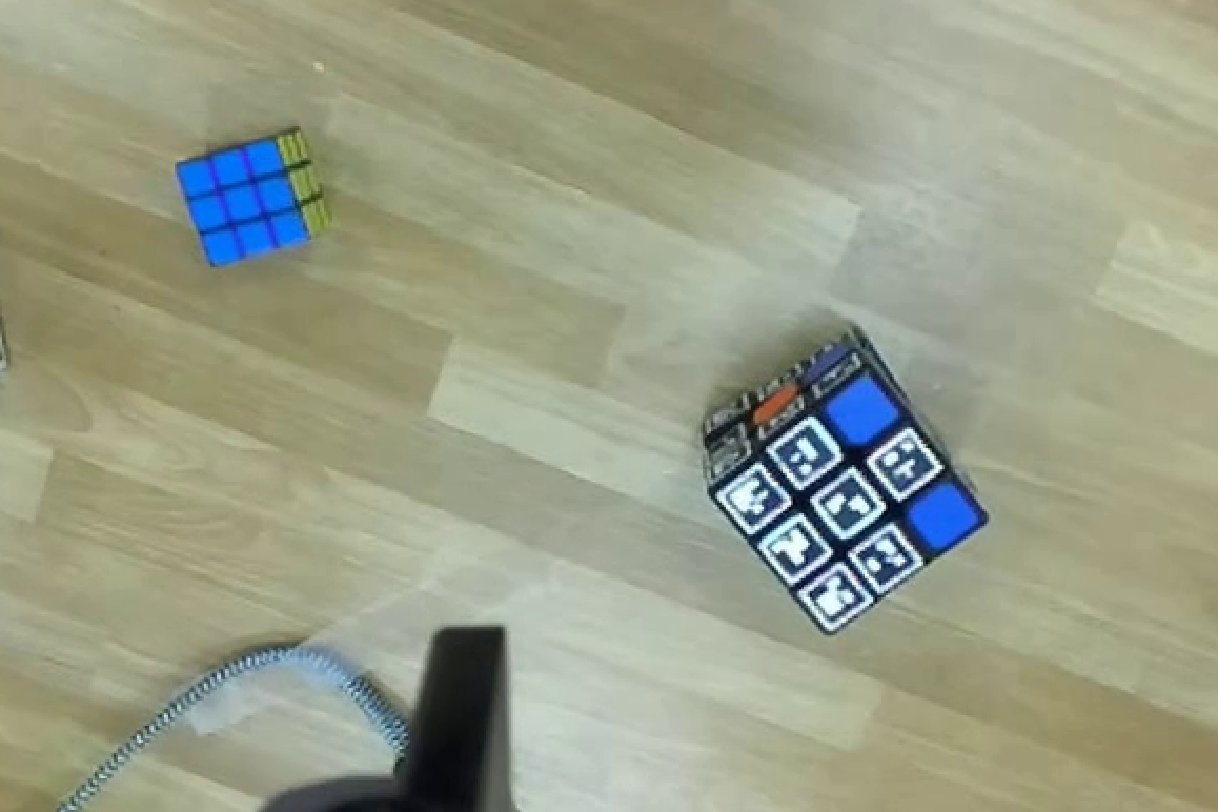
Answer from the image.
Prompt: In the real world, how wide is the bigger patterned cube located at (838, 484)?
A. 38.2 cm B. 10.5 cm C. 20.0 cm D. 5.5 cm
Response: D

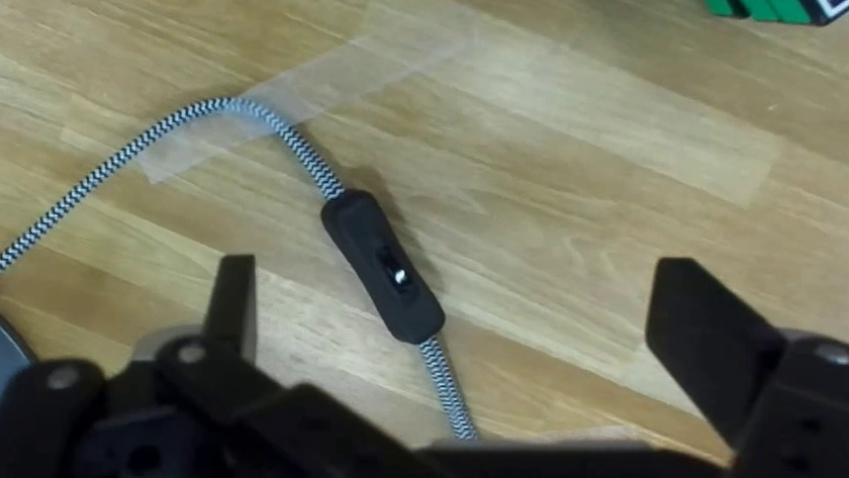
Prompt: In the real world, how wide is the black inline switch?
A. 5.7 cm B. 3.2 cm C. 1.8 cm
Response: C

